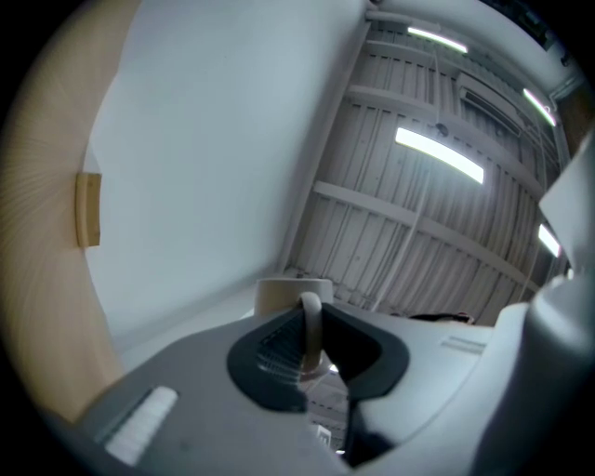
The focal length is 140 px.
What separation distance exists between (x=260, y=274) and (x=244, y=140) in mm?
1336

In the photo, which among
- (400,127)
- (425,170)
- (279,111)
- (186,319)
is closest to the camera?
(186,319)

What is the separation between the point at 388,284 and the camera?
1446 millimetres

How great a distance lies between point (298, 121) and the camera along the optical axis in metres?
1.134

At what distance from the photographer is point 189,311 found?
743 millimetres

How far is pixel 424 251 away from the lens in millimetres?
1565

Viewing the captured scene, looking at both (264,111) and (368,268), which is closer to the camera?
(264,111)

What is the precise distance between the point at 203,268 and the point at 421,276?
2.470 m

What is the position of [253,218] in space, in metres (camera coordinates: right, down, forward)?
(-0.440, -0.143, 1.138)

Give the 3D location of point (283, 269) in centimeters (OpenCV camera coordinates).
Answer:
(-30.0, 45.3, 184.5)

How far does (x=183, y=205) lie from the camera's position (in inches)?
22.92

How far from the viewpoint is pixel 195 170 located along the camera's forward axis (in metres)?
0.577

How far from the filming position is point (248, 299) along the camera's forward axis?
3.934ft

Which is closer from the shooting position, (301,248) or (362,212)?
(362,212)

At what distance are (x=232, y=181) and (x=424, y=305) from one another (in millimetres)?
2749

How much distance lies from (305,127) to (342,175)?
2.755ft

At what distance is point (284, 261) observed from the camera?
6.018ft
